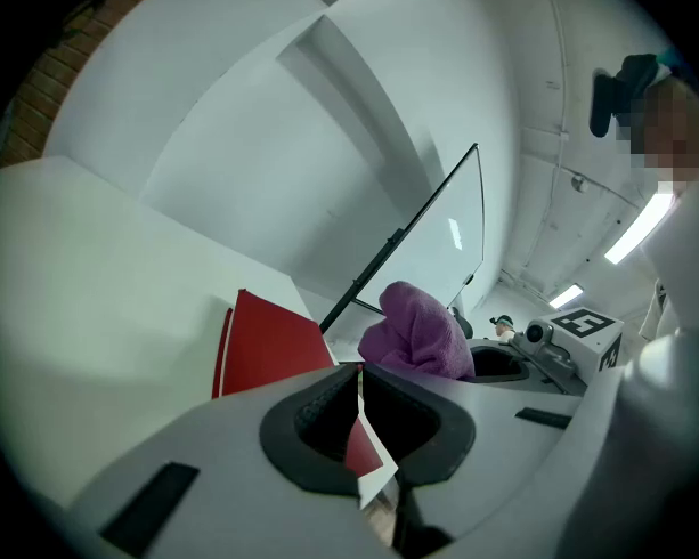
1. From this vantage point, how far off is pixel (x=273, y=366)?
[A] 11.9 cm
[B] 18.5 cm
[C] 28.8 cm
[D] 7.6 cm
[B] 18.5 cm
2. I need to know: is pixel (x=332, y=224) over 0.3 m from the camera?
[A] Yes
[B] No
[A] Yes
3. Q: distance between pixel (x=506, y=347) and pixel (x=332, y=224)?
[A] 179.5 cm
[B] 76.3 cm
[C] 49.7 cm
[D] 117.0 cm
[B] 76.3 cm
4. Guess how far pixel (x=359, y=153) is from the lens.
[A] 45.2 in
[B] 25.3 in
[B] 25.3 in
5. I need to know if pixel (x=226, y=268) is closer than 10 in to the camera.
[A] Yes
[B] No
[B] No
